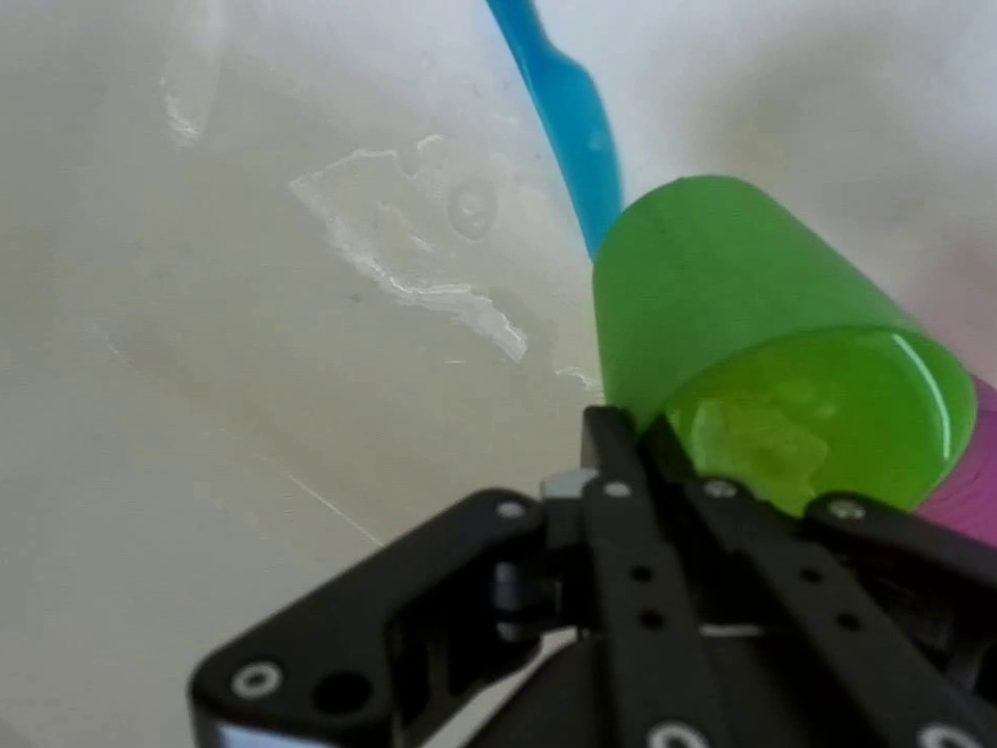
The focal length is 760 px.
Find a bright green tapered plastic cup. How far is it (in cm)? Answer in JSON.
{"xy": [796, 424], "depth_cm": 20.0}
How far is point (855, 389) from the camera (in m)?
0.19
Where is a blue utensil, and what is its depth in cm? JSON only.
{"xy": [561, 84], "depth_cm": 27.5}
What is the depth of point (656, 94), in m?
0.27
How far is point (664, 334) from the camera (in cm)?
16.6
